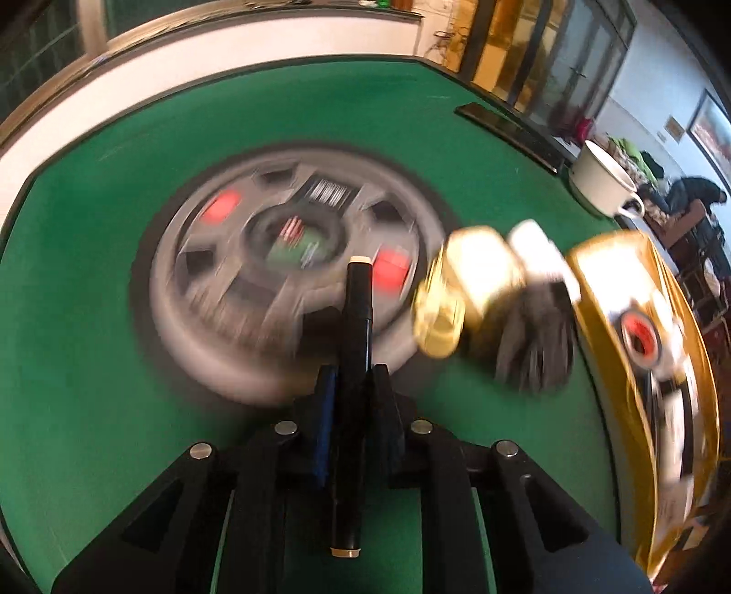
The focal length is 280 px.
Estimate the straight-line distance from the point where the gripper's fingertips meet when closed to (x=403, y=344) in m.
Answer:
0.030

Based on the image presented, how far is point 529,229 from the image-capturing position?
153mm

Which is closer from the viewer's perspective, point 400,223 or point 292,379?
point 292,379

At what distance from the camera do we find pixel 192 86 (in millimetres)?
307

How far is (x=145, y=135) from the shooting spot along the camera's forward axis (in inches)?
8.98

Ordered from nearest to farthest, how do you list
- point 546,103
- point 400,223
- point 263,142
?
1. point 400,223
2. point 263,142
3. point 546,103

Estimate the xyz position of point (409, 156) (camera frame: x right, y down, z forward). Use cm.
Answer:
(4.9, -12.6, 22.2)

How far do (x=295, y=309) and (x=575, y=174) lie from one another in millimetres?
331

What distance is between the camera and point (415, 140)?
239 mm

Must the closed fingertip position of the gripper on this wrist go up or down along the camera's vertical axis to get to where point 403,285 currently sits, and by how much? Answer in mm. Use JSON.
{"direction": "up", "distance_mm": 43}

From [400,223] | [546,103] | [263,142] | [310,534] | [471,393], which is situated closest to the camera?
[310,534]

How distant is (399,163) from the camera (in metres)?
0.212

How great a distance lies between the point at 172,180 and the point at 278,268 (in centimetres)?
14.3

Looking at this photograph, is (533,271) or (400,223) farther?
(400,223)

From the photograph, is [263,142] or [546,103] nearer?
[263,142]

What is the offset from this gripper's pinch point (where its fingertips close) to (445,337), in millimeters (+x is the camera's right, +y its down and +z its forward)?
(45, -17, 2)

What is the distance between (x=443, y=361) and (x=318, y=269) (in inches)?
3.26

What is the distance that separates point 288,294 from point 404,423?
9.1 cm

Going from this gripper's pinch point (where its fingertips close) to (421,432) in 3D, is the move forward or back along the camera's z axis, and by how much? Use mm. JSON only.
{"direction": "back", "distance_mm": 55}

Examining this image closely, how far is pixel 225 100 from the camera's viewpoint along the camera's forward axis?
0.269 m

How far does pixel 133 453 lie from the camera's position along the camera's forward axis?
0.312ft

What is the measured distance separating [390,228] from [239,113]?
0.235 metres

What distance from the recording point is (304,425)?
0.080 m

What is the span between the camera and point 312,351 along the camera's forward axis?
0.133 meters

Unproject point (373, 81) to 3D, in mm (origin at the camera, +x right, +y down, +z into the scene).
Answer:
(30, -323, 324)

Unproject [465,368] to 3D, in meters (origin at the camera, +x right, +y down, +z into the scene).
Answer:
(0.058, 0.036, 0.136)

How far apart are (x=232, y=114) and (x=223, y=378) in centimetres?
28.7
